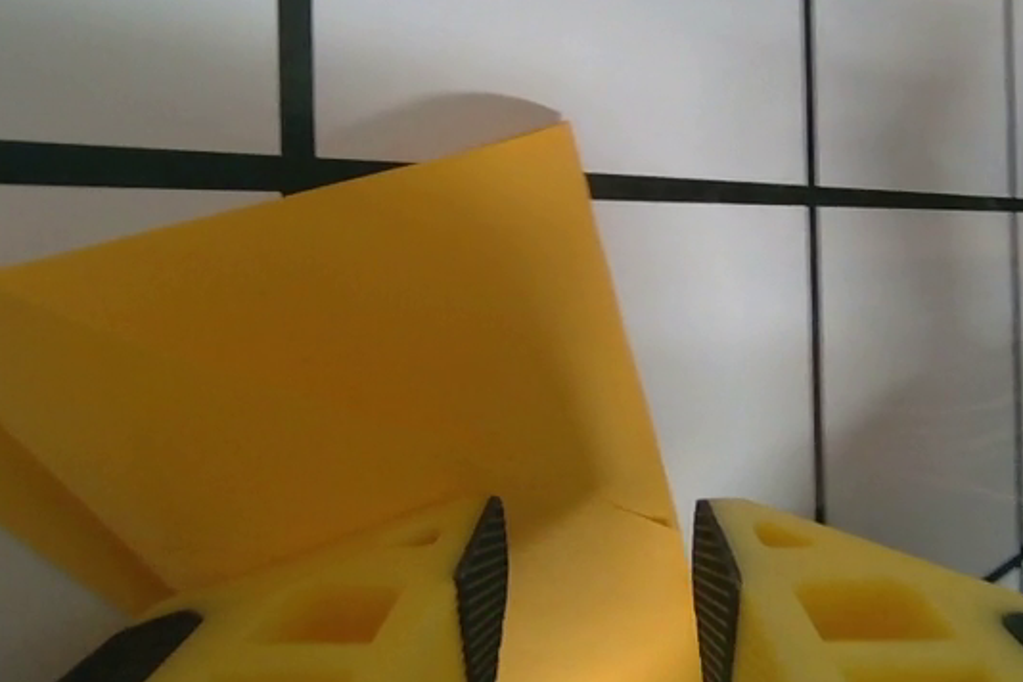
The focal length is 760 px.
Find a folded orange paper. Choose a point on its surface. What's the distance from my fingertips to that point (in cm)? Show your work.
Where the fingertips would meet: at (599, 531), depth ≈ 9.4 cm
Folded orange paper: at (345, 347), depth ≈ 7.8 cm
Forward = object depth - fingertip depth = 7.8 - 9.4 = -1.6 cm
Right of the fingertips ≈ -2.6 cm
Down from the fingertips ≈ -2.5 cm
Distance = √(forward² + right² + down²) = √((-1.6)² + (-2.6)² + (-2.5)²) = 3.9 cm
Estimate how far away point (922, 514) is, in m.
0.176
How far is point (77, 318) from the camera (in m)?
0.069
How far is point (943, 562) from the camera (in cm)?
18.3
